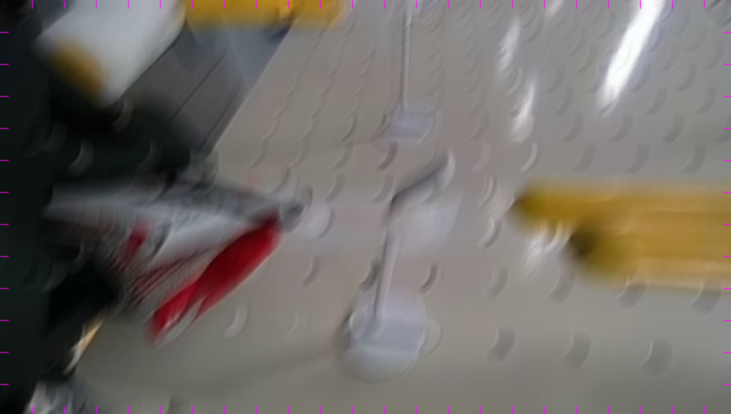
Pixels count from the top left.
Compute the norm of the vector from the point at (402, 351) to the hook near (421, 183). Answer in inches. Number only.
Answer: 3.7
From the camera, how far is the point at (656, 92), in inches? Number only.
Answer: 10.0
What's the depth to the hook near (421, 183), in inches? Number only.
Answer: 3.3
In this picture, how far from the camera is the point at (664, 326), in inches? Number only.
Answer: 5.9
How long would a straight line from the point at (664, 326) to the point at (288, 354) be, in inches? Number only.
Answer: 6.1
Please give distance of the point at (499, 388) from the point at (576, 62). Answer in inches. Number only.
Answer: 10.2
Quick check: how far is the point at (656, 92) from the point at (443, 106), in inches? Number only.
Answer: 5.7
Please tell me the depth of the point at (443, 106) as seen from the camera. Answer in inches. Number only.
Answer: 10.5
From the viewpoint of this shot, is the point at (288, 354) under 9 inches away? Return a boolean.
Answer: True
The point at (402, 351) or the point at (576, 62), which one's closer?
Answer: point at (402, 351)
